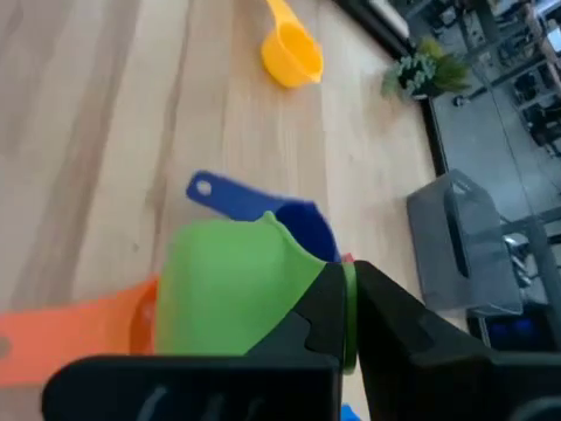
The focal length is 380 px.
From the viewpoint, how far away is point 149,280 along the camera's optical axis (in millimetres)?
254

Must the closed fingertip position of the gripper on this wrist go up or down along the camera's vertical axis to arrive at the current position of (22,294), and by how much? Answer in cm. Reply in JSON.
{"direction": "down", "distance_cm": 2.5}

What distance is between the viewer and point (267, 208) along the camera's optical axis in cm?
28.5

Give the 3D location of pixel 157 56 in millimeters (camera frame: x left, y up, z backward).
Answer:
(103, 130, -327)

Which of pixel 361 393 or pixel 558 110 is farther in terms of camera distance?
pixel 558 110

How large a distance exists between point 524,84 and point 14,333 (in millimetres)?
5264

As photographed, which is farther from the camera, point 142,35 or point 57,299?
point 142,35

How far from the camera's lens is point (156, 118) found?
306 mm

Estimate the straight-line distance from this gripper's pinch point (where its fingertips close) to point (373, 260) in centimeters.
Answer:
34.7

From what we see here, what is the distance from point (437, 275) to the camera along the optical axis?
48.3cm

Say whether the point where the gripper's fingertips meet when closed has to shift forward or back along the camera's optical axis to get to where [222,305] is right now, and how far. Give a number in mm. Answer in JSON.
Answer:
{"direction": "forward", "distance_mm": 34}

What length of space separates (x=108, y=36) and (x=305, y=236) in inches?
8.81

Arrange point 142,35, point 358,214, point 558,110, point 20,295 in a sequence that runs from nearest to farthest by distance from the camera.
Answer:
point 20,295 < point 142,35 < point 358,214 < point 558,110

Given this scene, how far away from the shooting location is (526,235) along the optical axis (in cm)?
239.2

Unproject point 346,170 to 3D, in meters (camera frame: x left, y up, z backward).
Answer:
(-0.084, 0.050, -0.469)

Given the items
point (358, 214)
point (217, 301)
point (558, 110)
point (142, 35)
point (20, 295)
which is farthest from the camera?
point (558, 110)

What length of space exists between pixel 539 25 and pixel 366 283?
3823mm

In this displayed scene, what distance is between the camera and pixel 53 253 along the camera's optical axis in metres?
0.226

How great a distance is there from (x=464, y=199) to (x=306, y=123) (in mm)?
302

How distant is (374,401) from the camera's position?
2.98 inches

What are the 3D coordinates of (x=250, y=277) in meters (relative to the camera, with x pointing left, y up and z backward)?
(0.011, -0.026, -0.146)

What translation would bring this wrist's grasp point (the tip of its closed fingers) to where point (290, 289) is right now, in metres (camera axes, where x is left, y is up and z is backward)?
(0.014, -0.011, -0.034)

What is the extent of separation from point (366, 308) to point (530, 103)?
5235 millimetres

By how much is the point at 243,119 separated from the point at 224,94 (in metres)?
0.029

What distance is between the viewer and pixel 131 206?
0.876ft

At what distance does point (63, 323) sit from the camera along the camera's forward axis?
214 millimetres
